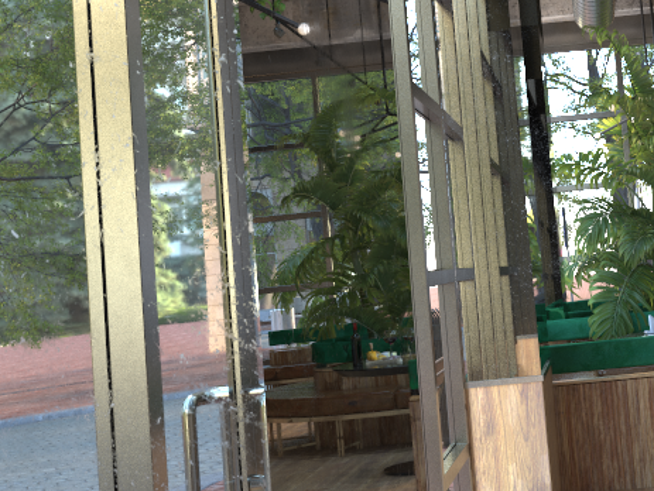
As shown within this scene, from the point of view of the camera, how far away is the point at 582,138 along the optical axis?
14234 mm

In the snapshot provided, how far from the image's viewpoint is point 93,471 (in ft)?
4.56

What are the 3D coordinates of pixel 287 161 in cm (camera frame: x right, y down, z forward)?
(-4, -10, 152)

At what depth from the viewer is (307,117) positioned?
164 cm

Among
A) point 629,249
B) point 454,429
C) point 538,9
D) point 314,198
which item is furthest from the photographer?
point 538,9

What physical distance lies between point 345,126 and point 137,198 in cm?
55

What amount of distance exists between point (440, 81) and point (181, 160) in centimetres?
504

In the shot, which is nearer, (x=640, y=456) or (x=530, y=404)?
(x=530, y=404)

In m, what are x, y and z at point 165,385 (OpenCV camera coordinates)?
(-0.16, 0.14, 1.37)

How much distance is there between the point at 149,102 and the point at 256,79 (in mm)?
115

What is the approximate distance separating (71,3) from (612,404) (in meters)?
6.10

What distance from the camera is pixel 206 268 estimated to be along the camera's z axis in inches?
53.8

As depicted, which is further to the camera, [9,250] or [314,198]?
[314,198]

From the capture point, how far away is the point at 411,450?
2.22 m

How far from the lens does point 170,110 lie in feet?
4.52

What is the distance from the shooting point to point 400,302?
7.30 feet

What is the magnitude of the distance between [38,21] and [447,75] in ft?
16.4

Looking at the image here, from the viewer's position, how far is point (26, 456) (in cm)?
140

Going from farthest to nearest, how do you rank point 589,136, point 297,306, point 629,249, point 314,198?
1. point 589,136
2. point 629,249
3. point 314,198
4. point 297,306

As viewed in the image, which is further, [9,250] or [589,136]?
[589,136]

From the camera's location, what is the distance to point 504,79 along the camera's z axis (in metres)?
6.23

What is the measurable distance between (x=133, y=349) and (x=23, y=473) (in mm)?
166

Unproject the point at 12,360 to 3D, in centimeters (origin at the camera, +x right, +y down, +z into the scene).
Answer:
(-31, 12, 141)
